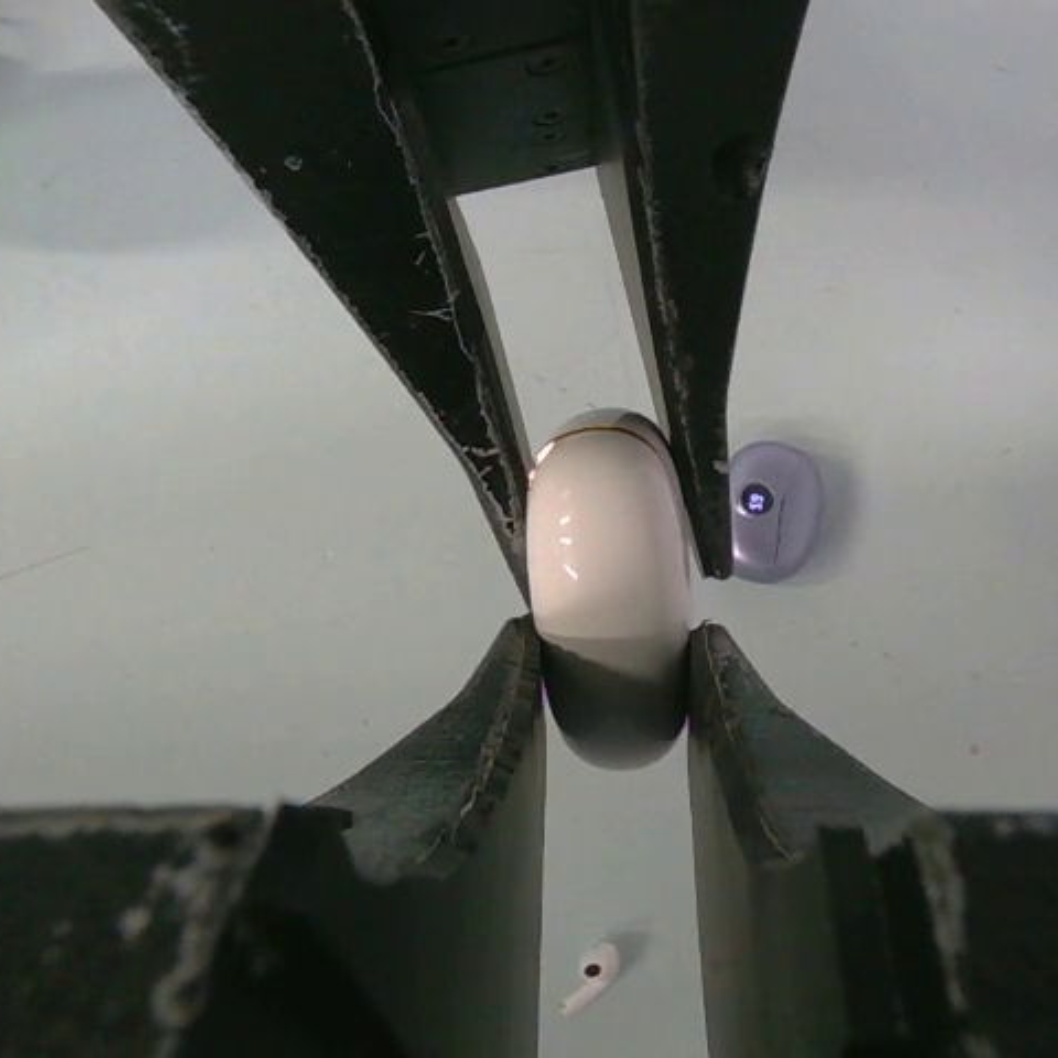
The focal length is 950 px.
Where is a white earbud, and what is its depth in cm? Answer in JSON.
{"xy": [602, 959], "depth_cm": 37.8}
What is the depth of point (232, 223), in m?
0.437
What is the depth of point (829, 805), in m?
0.078
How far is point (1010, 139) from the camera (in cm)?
50.4
